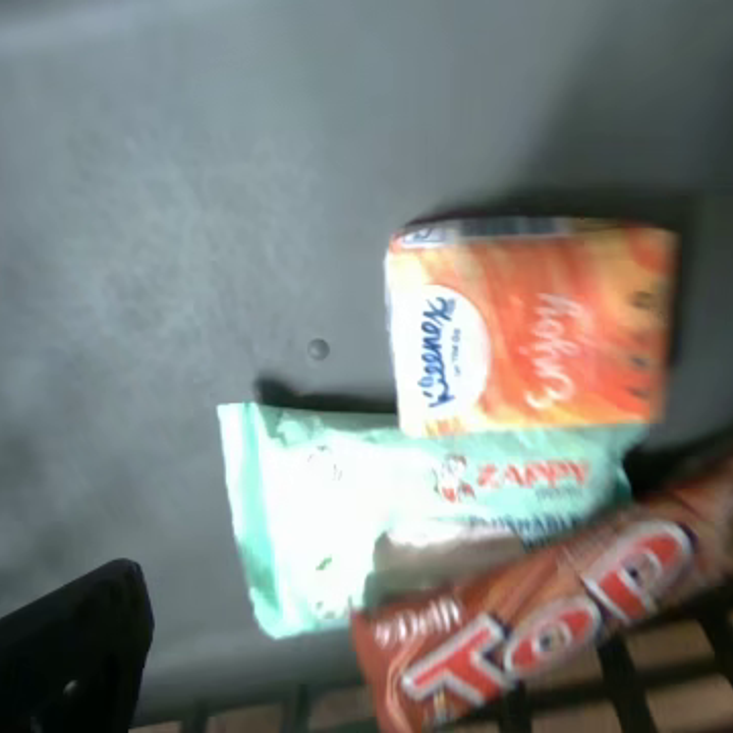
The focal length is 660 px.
(1) Which direction, left or right as seen in the image, should the green Zappy packet at [416, 512] be nudged to get it closer to the orange tissue pack at [534, 328]?
Solution: right
(2) Which side edge of the image does the green Zappy packet at [416, 512] fail to be nearer to than the red Top bar at [617, 593], left or right?
Solution: right
(3) A caption banner slides in from one edge of the photo. From which edge, bottom or top, must it come to cover the orange tissue pack at [534, 328] before the green Zappy packet at [416, 512]?
Solution: top
(4) If someone viewed this photo upside down, would the red Top bar at [617, 593] look higher than the orange tissue pack at [534, 328] to them?
Solution: yes
(5) Suppose the planner flips the frame vertically. Which side, right or left, holds the red Top bar at [617, 593]?
Solution: right
